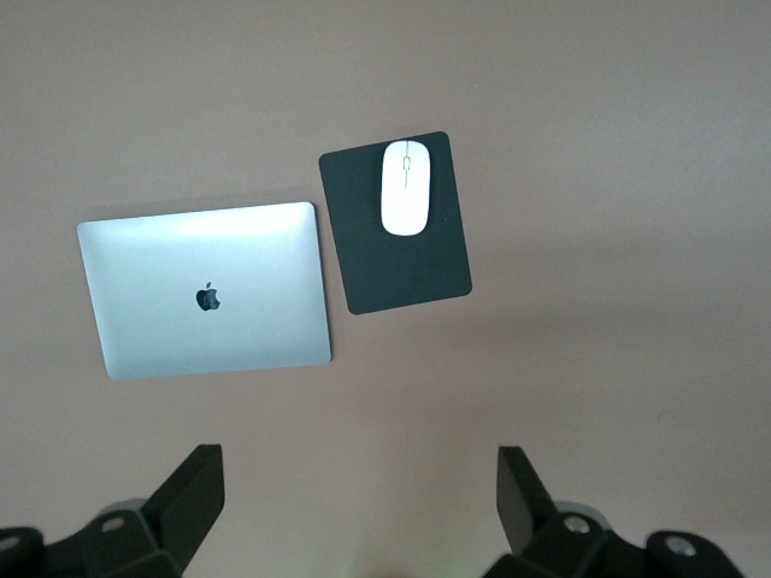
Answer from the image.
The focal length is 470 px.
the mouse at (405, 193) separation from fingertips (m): 0.442
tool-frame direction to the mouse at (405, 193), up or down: up
